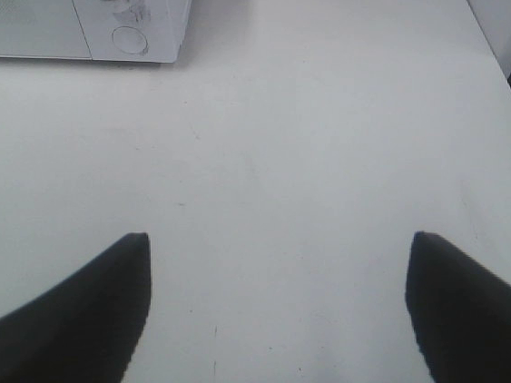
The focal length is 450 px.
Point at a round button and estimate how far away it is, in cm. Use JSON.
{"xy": [129, 40], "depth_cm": 48.8}
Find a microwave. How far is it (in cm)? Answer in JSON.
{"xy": [106, 4], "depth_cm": 43.5}
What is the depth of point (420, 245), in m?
0.12
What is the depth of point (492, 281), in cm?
9.2
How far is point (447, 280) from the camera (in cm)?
9.8
